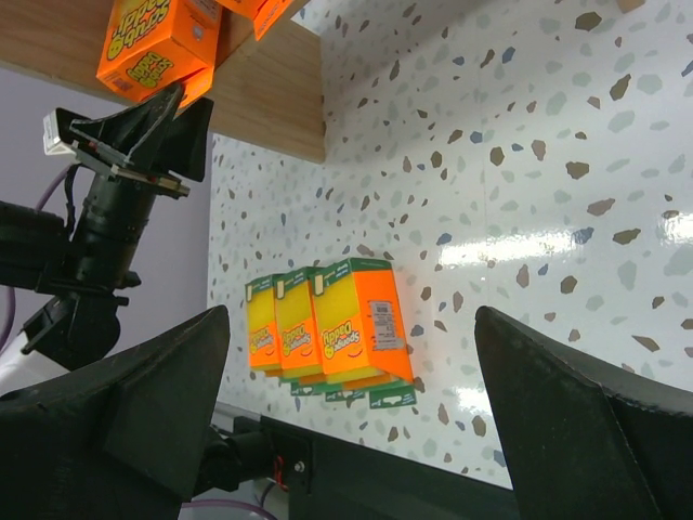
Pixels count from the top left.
side offset from the gripper to the orange pack at (159, 40)	15 cm to the left
end effector approach offset of the orange pack at (159, 40)	25 cm
